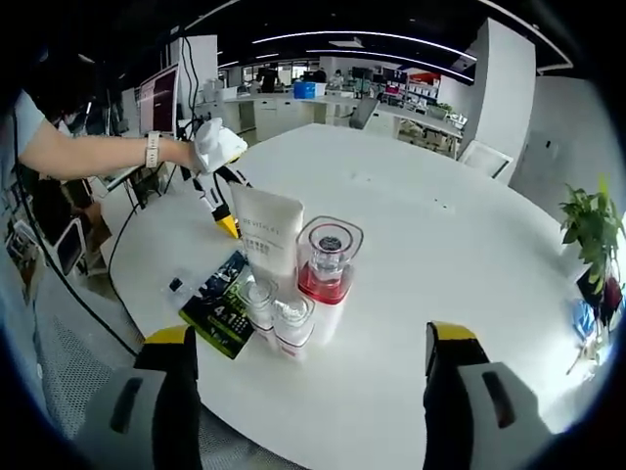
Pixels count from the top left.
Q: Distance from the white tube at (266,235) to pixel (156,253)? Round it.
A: Around 13 inches.
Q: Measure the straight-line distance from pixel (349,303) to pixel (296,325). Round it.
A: Around 6 inches.
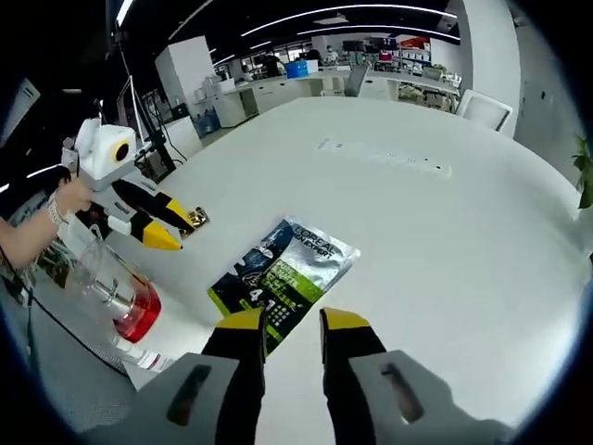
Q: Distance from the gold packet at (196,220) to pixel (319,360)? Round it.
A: Around 12 inches.
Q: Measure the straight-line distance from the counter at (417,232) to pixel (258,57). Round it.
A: Around 226 inches.
